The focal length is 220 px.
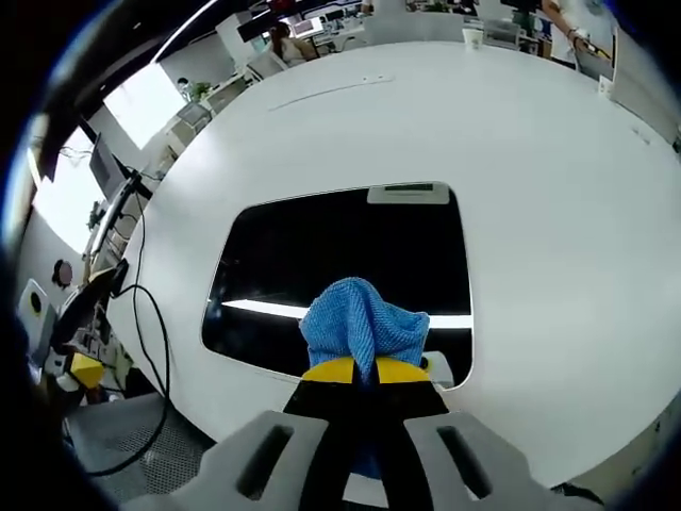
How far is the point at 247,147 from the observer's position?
0.34m

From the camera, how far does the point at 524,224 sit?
0.469 feet

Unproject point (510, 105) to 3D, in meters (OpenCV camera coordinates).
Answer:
(0.252, -0.245, 0.226)

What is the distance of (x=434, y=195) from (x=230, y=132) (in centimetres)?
54.4

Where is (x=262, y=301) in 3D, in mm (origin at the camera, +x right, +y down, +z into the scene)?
(-74, 35, 170)

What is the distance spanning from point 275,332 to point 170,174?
704mm

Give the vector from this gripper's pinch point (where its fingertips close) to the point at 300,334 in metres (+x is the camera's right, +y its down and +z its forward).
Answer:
(-0.048, -0.002, 0.021)

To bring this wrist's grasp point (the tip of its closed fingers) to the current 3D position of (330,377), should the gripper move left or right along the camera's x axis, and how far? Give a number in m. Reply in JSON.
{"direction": "left", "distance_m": 0.021}

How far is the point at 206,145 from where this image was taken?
475mm

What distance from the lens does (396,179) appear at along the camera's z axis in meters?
0.20

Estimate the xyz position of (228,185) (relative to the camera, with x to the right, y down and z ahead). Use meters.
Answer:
(-0.190, -0.113, 0.292)

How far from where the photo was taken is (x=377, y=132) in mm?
248

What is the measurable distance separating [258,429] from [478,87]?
500mm

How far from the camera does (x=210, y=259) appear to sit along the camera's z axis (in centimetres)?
22.4

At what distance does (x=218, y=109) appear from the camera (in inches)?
92.67

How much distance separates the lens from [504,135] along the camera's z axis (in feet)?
0.64

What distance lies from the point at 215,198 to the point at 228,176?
49 millimetres

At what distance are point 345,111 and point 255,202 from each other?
0.690 ft

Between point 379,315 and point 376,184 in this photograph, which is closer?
point 379,315

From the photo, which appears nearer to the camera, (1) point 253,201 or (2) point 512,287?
(2) point 512,287

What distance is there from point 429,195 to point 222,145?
0.49 metres

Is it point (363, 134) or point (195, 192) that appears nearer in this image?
point (363, 134)

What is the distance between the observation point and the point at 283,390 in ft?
0.45

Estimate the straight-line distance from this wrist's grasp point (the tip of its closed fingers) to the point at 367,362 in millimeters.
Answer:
33

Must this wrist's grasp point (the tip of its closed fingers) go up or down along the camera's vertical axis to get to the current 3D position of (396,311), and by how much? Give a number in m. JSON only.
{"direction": "up", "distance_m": 0.028}

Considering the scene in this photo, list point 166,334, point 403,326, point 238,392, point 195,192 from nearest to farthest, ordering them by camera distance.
point 403,326 → point 238,392 → point 166,334 → point 195,192

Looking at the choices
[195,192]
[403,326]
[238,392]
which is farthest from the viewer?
[195,192]
